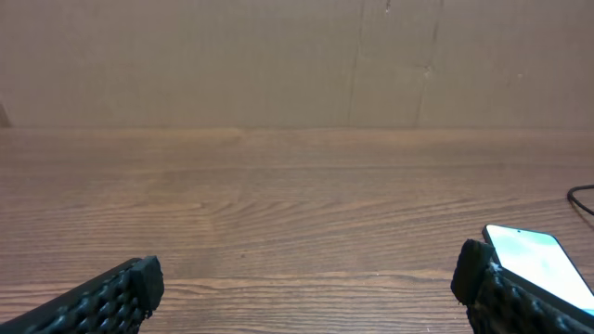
**Question:** Is the phone at 531,253 on the left or right of the gripper as seen in the photo?
1. left
2. right
**Answer:** 2. right

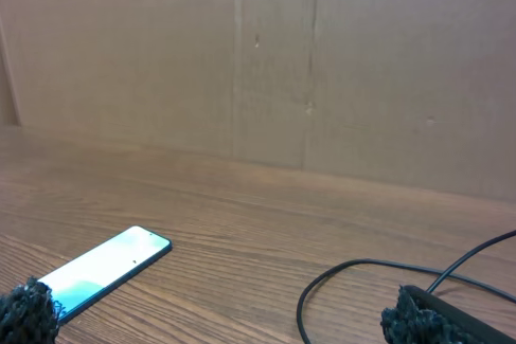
**Question:** Is the phone at 109,265 on the left or right of the gripper as seen in the photo?
1. left
2. right
**Answer:** 1. left

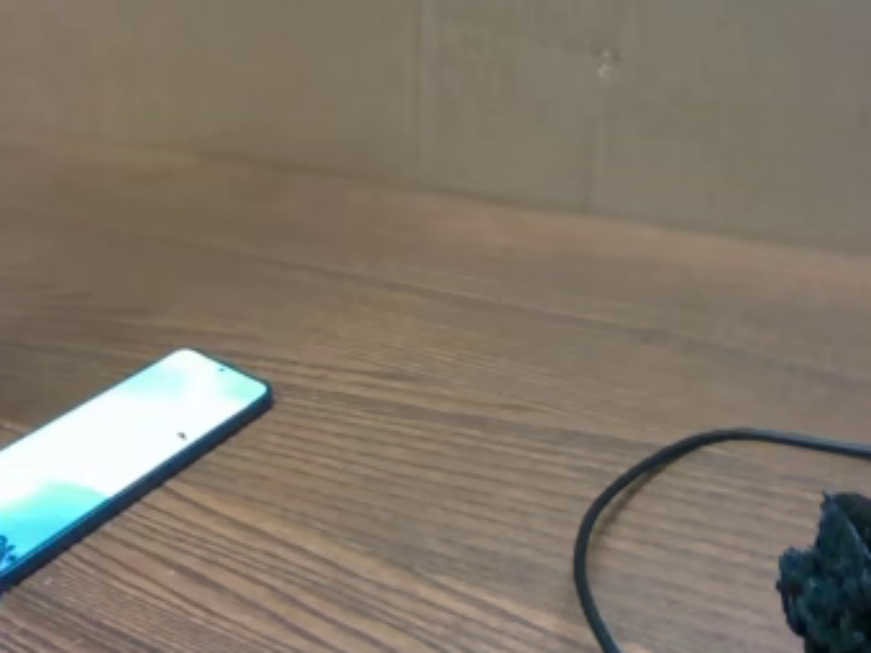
**Question:** Is the phone at 121,444 on the left or right of the gripper as seen in the photo?
1. right
2. left
**Answer:** 2. left

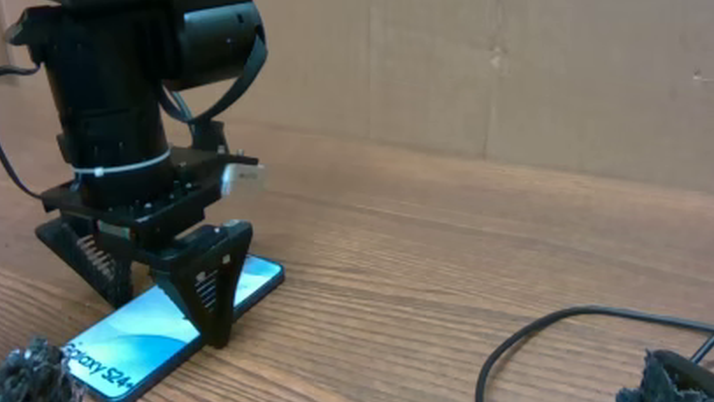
**Question:** Is the phone at 134,346 on the left or right of the gripper as seen in the photo?
1. right
2. left
**Answer:** 2. left

